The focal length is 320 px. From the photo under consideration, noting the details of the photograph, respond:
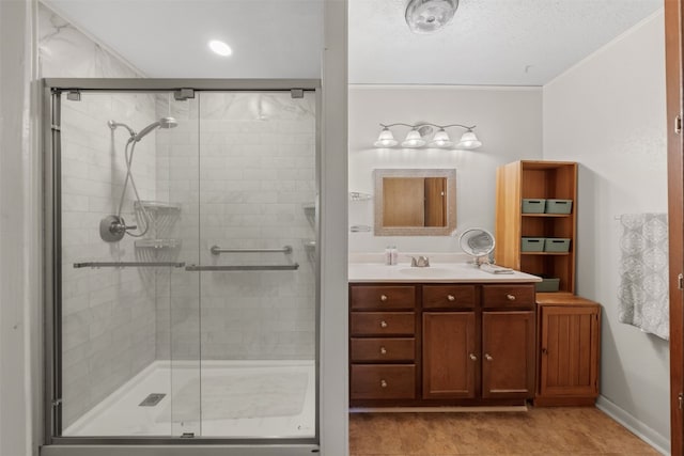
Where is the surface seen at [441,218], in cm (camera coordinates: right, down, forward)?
(84, -8, 264)

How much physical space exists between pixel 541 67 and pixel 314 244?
7.22 feet

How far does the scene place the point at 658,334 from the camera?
5.43 ft

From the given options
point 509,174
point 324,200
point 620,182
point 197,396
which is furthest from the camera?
point 509,174

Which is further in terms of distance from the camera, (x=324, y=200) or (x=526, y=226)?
(x=526, y=226)

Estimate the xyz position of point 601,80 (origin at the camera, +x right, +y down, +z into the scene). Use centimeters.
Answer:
(176, -100, 214)

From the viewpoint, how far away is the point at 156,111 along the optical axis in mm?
1648

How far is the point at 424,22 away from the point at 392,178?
1171mm

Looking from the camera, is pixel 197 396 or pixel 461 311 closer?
pixel 197 396

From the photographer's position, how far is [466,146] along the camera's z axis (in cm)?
259

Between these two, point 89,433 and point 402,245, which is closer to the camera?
point 89,433

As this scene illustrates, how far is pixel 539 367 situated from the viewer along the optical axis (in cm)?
209

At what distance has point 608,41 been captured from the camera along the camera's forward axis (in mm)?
2055

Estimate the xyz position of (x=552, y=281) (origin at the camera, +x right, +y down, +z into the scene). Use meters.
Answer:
(1.61, 0.41, 2.42)

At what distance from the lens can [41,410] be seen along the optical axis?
1562 mm

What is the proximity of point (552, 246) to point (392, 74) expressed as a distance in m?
1.79

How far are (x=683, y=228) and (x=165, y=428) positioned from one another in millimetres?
2435

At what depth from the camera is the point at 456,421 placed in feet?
6.46

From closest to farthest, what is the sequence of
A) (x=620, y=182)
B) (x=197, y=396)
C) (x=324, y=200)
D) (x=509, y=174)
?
(x=324, y=200) < (x=197, y=396) < (x=620, y=182) < (x=509, y=174)

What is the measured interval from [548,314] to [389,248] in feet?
3.83

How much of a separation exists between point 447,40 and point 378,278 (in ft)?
5.18

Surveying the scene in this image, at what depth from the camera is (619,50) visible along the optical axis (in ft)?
6.58

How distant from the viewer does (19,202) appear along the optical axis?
0.95 meters
